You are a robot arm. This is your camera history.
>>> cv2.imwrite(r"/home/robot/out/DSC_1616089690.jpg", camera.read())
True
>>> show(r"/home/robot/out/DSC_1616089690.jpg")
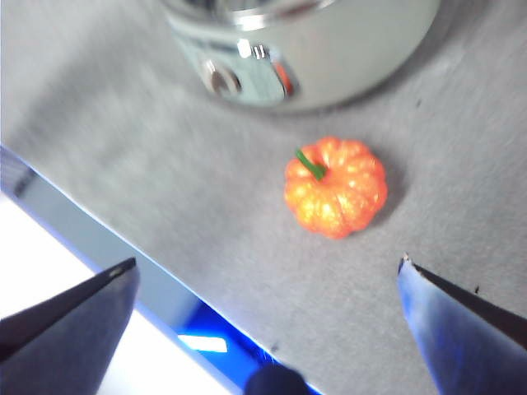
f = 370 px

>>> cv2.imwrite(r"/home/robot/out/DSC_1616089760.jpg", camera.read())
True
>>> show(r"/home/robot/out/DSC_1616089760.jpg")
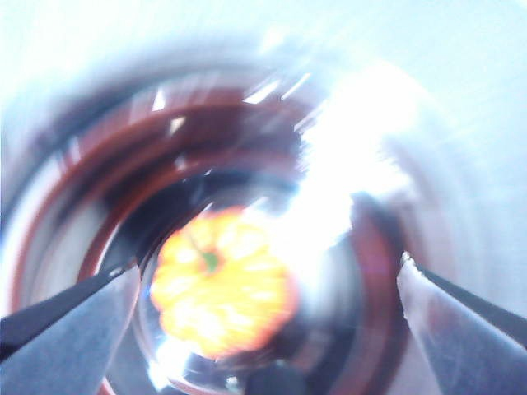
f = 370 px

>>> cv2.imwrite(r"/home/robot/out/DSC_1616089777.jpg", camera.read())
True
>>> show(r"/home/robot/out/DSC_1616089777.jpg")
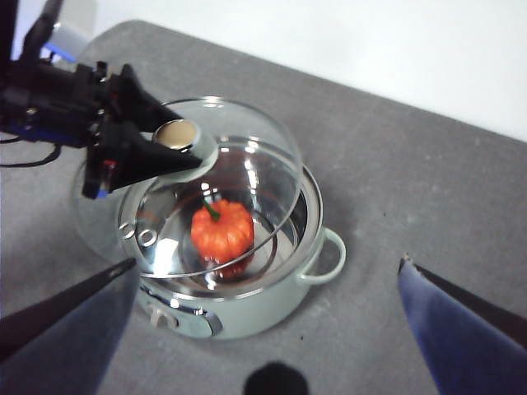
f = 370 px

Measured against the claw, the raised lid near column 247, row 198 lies left.
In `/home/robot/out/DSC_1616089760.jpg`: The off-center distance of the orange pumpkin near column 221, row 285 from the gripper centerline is 1.0 in left.
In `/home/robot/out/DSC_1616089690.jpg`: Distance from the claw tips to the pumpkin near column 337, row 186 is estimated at 6.8 in.
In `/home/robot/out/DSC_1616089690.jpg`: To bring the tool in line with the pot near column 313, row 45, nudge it right.
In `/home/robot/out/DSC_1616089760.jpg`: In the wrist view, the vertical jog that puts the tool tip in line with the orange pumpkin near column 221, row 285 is 1.5 in down.
